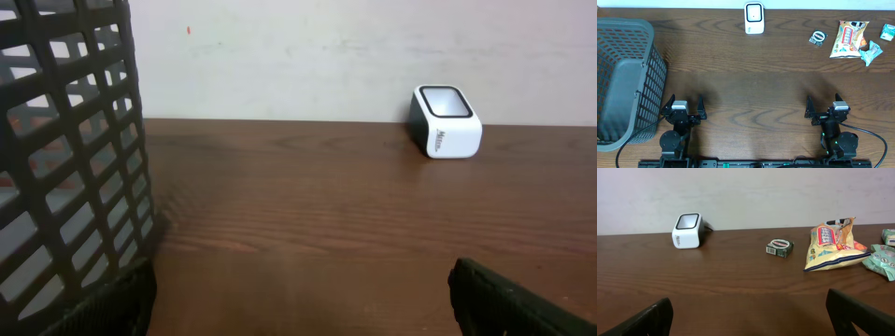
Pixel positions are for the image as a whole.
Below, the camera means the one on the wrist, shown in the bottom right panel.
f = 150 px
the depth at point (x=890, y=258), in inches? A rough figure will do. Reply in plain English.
The camera is separated from point (x=890, y=258) by 13in.
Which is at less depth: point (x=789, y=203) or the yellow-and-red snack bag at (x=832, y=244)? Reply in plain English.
Depth-wise, of point (x=789, y=203) and the yellow-and-red snack bag at (x=832, y=244), the nearer is the yellow-and-red snack bag at (x=832, y=244).
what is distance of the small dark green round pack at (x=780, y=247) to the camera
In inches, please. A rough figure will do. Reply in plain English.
The small dark green round pack at (x=780, y=247) has a depth from the camera of 17in.
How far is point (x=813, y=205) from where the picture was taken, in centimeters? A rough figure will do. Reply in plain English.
The distance from the camera to point (x=813, y=205) is 56cm.
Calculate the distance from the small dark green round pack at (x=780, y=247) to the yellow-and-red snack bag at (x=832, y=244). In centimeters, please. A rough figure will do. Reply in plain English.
The distance from the small dark green round pack at (x=780, y=247) to the yellow-and-red snack bag at (x=832, y=244) is 13cm.
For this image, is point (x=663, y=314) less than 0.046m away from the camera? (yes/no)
No.
